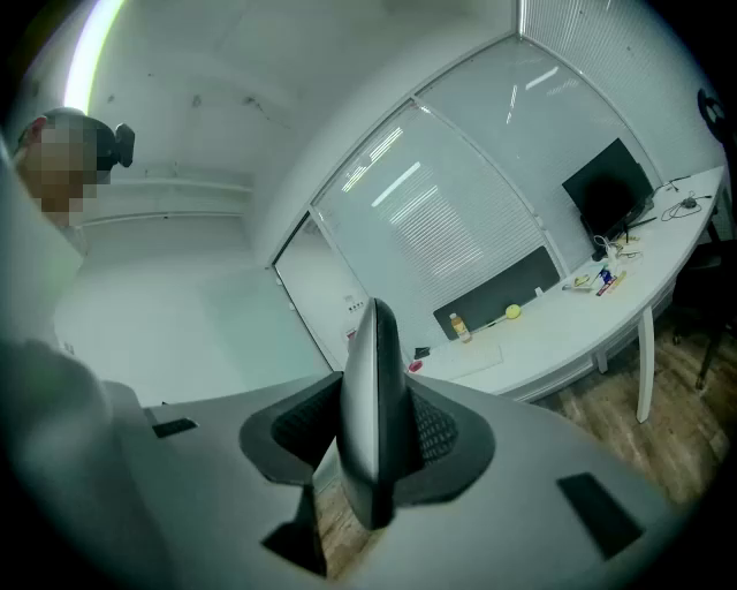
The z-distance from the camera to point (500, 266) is 0.83 m.
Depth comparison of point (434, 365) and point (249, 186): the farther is point (249, 186).
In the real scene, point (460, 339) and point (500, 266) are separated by 0.49 m, point to point.
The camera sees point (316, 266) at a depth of 1.71 m.
